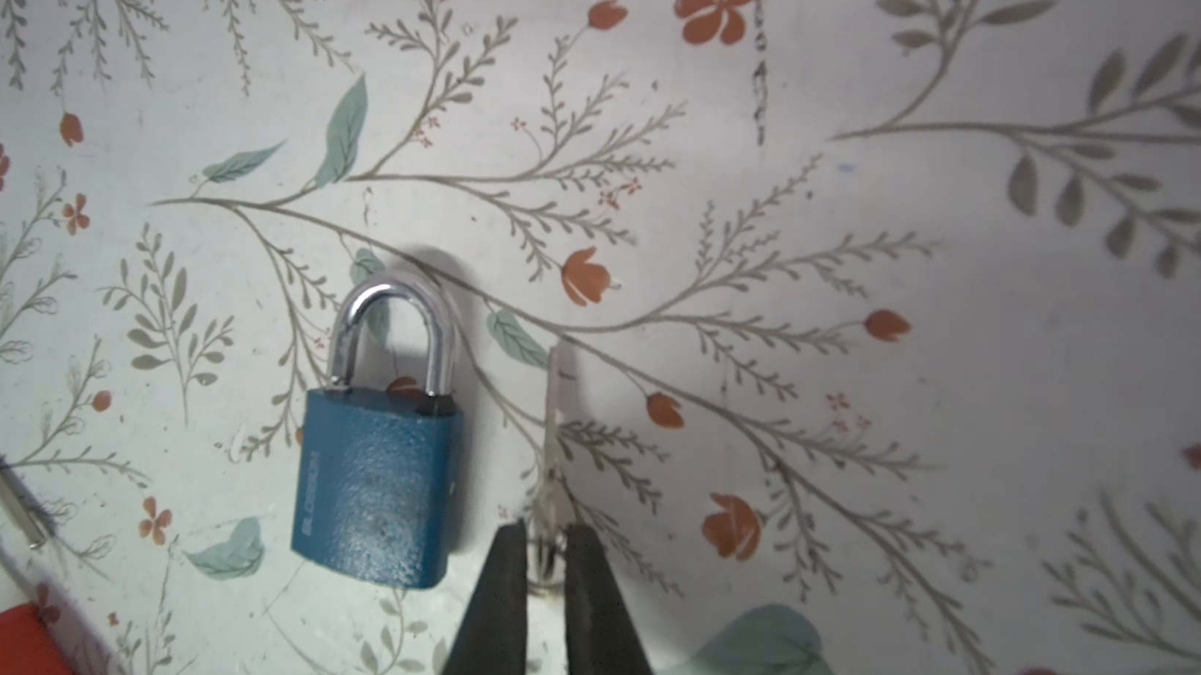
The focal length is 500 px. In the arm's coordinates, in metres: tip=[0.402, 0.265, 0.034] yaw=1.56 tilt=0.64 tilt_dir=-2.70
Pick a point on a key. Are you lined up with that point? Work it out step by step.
Key: pixel (554, 400)
Going straight down, the gripper lands at: (562, 523)
Error right in the picture ~ -0.002 m
Error up in the picture ~ 0.025 m
Picture right, in the arm's axes = (cos(yaw), sin(yaw)) = (cos(1.56), sin(1.56)) = (0.011, 1.000)
Picture up, in the arm's axes = (-sin(yaw), cos(yaw)) = (-1.000, 0.011)
Move = error right * picture right + error up * picture up = -0.002 * (0.011, 1.000) + 0.025 * (-1.000, 0.011) = (-0.025, -0.002) m
Goal = tip + move = (0.402, 0.265) + (-0.025, -0.002) = (0.377, 0.263) m
Distance to move = sqrt((-0.025)**2 + (-0.002)**2) = 0.025 m
Lined up (within 0.02 m)? 0.025 >= 0.02, so no
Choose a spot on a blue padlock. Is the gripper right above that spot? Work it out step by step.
Blue padlock: pixel (381, 485)
Going straight down, the gripper lands at: (562, 523)
Error right in the picture ~ -0.036 m
Error up in the picture ~ 0.009 m
Picture right, in the arm's axes = (cos(yaw), sin(yaw)) = (cos(1.56), sin(1.56)) = (0.011, 1.000)
Picture up, in the arm's axes = (-sin(yaw), cos(yaw)) = (-1.000, 0.011)
Move = error right * picture right + error up * picture up = -0.036 * (0.011, 1.000) + 0.009 * (-1.000, 0.011) = (-0.009, -0.036) m
Goal = tip + move = (0.402, 0.265) + (-0.009, -0.036) = (0.393, 0.229) m
Distance to move = sqrt((-0.009)**2 + (-0.036)**2) = 0.037 m
Lined up (within 0.02 m)? 0.037 >= 0.02, so no
